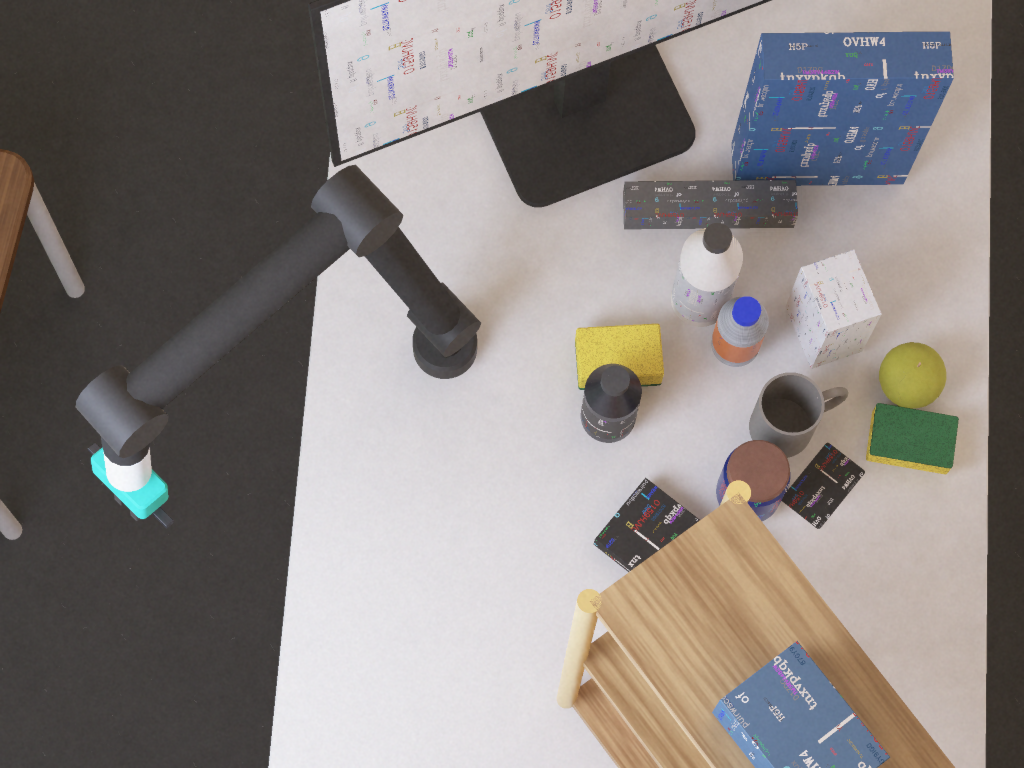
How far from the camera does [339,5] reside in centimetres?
213.5

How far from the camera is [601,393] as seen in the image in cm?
243.3

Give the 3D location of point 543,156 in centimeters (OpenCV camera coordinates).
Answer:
(3.6, -26.0, 262.8)

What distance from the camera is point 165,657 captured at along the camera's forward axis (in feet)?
10.832

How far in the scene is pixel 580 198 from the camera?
2624mm

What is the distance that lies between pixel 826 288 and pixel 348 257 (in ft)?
1.776

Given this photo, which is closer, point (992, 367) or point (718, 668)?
point (718, 668)

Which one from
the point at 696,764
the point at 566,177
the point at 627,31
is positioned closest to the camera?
the point at 696,764

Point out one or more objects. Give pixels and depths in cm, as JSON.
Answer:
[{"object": "box", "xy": [832, 309], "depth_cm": 245.1}]

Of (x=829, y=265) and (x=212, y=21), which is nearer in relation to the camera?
(x=829, y=265)

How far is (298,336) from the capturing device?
3448 millimetres

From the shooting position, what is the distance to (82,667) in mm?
3296

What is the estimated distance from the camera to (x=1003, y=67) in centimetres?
359.6

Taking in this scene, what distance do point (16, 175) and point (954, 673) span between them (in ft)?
4.544

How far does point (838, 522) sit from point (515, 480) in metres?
0.357

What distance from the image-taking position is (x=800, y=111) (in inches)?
95.74

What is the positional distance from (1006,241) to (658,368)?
3.838 ft

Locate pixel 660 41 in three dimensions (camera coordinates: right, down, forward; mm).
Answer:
(163, -376, 2527)
